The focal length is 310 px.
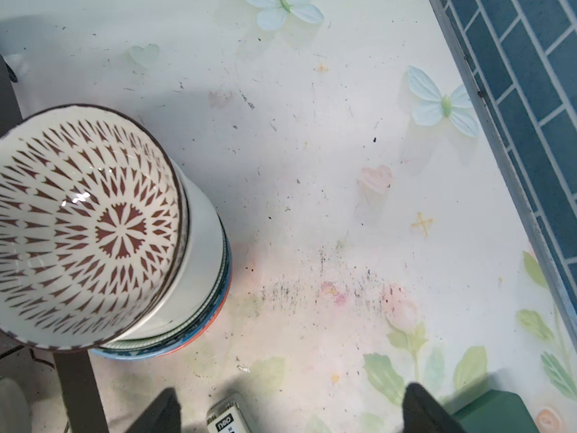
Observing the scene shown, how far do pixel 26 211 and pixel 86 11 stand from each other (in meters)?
0.313

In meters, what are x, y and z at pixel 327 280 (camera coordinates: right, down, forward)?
(0.039, 0.059, 0.304)

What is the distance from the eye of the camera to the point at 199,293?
7.22 inches

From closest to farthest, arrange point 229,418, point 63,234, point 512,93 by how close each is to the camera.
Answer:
point 63,234 < point 229,418 < point 512,93

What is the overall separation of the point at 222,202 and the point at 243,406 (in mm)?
175

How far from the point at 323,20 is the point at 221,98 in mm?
178

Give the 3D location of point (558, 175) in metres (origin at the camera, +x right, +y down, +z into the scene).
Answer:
(0.323, -0.046, 0.373)

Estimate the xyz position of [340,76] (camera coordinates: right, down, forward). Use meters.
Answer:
(0.065, -0.161, 0.388)

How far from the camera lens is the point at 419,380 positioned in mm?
284

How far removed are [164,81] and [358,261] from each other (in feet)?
0.937

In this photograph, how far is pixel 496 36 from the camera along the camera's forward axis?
0.433 metres

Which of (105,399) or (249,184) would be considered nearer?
(105,399)

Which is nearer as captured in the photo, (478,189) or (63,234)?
(63,234)

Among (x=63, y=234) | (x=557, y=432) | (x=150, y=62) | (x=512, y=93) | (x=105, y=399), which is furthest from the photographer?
(x=512, y=93)

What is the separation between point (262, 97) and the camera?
364mm

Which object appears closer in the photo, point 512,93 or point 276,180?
point 276,180

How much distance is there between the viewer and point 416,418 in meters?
0.081

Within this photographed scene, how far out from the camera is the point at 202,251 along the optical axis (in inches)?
6.88

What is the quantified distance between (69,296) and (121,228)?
4.5 centimetres

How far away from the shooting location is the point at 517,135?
1.380ft

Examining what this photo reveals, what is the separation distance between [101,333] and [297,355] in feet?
0.576

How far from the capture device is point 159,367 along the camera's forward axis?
0.861 ft

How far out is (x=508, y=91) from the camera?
426 millimetres
